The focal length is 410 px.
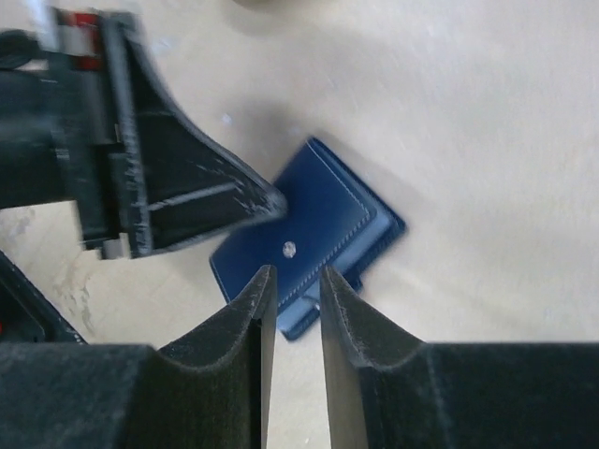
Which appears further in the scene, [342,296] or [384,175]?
[384,175]

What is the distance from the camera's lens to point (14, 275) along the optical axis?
1.273ft

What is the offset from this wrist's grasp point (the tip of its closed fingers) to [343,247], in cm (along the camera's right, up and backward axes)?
(2.5, 0.5, -7.0)

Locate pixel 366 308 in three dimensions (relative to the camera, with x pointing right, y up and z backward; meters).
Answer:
(0.017, -0.021, -0.100)

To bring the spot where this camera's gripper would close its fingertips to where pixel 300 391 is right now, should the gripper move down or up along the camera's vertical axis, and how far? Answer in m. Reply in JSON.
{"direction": "down", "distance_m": 0.088}

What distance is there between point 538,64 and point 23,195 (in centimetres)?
24.2

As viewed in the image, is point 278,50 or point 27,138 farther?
point 278,50

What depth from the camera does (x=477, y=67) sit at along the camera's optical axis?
211 millimetres

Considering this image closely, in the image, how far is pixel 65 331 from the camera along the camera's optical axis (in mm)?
354

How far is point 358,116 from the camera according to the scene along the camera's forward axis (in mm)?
239

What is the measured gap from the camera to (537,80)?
19.9 cm

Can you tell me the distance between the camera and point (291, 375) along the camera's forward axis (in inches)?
10.15

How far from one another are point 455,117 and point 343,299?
0.498 feet

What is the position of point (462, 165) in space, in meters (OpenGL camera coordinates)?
(0.086, 0.031, -0.214)

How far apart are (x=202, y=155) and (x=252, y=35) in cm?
12.4

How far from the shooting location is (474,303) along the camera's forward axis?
0.691ft

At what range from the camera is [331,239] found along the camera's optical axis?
221 millimetres

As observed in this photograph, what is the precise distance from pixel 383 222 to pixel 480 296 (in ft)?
0.207

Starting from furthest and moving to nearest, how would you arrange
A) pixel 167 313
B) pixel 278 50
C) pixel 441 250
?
1. pixel 167 313
2. pixel 278 50
3. pixel 441 250

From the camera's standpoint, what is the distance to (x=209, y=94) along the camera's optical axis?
0.288 metres

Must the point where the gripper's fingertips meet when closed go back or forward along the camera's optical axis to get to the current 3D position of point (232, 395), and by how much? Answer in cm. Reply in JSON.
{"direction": "back", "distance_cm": 9.0}

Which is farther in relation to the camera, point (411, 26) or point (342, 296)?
point (411, 26)

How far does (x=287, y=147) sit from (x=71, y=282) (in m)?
0.237

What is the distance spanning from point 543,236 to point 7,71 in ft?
0.810

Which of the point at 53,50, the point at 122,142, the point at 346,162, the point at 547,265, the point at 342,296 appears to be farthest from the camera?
the point at 346,162

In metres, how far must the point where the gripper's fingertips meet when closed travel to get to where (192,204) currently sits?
0.075

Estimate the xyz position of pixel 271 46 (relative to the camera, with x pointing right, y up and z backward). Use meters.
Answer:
(-0.018, 0.116, -0.266)
